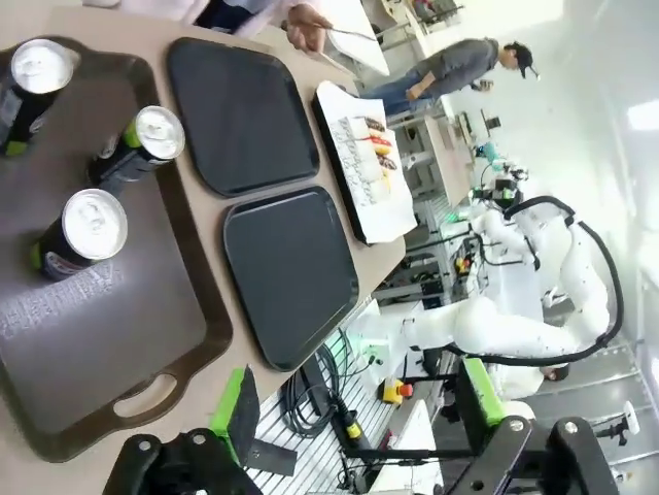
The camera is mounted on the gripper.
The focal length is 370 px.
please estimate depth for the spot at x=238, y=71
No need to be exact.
approximately 56 cm
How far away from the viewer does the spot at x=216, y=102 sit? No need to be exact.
approximately 50 cm
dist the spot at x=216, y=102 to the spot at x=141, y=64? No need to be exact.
approximately 13 cm
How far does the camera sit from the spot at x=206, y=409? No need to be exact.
approximately 43 cm
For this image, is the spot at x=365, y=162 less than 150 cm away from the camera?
yep
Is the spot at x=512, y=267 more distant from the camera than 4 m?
nope
